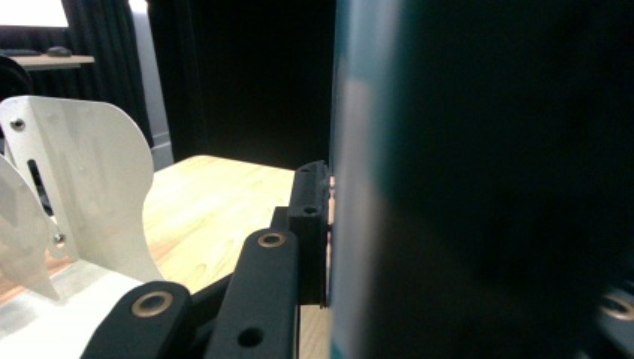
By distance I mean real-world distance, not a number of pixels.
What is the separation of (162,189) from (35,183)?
179mm

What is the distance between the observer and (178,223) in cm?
41.6

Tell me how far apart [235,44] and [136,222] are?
112.5cm

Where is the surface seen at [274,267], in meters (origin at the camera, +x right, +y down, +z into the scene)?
(-0.009, 0.018, 0.066)

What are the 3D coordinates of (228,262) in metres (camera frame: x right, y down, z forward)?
(-0.095, 0.088, 0.346)

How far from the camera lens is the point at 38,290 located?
270mm

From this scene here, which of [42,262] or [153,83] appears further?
[153,83]

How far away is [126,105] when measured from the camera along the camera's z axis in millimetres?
2053

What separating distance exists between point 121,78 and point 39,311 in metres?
2.111

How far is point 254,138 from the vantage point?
1.339 meters

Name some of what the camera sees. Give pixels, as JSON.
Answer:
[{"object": "book", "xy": [462, 186]}]

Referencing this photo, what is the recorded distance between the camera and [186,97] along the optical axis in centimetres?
136.3

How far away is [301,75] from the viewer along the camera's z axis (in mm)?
1157

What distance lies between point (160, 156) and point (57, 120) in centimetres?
222.3

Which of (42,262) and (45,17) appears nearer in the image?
(42,262)

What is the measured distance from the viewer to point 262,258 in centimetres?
6.9

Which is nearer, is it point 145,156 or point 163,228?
point 145,156

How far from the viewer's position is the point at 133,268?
1.022 ft
